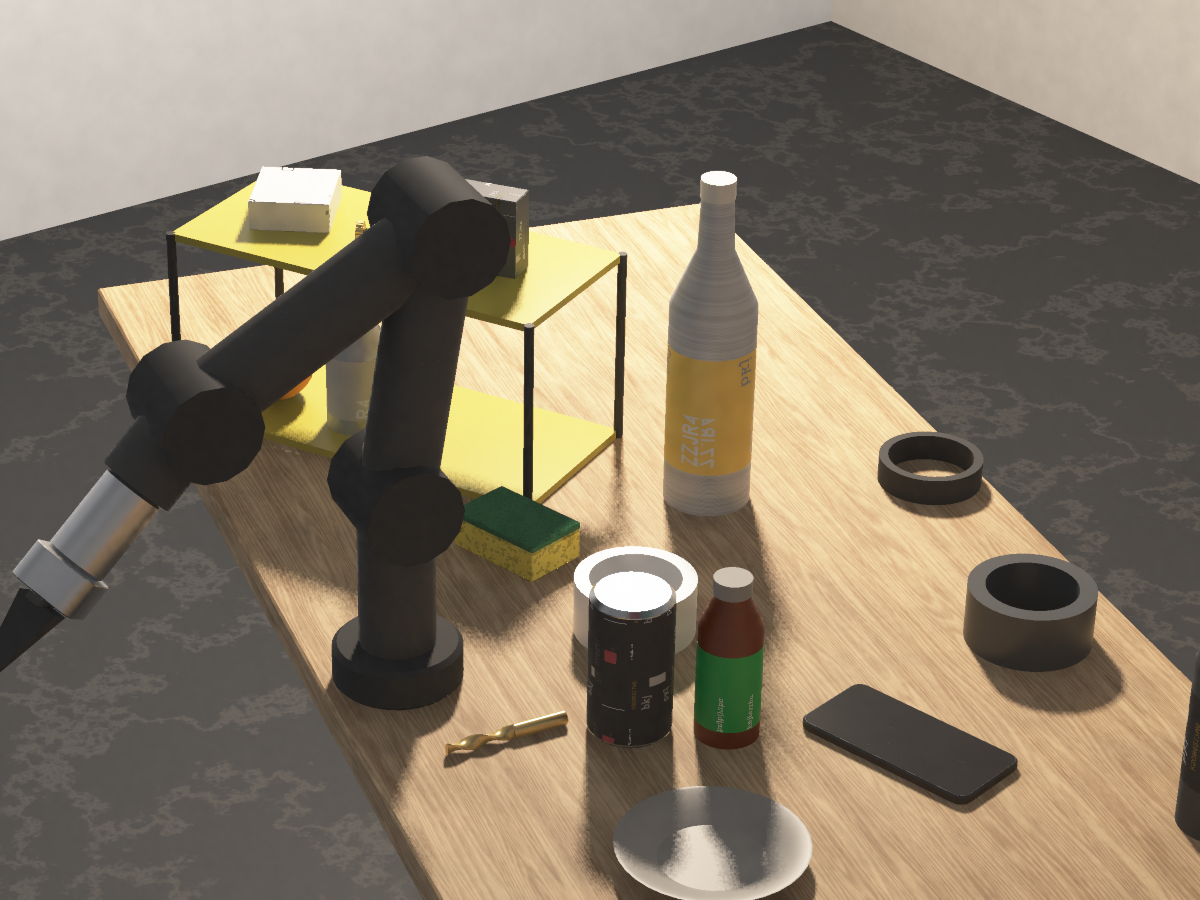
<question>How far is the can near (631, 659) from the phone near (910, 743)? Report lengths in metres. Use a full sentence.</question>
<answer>The segment joining the can near (631, 659) and the phone near (910, 743) has a length of 0.23 m.</answer>
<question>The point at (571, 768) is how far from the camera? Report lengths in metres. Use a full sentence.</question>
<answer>The distance from the camera to the point at (571, 768) is 2.31 m.</answer>
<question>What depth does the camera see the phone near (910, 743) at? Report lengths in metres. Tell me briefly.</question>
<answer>The depth of the phone near (910, 743) is 2.33 m.</answer>
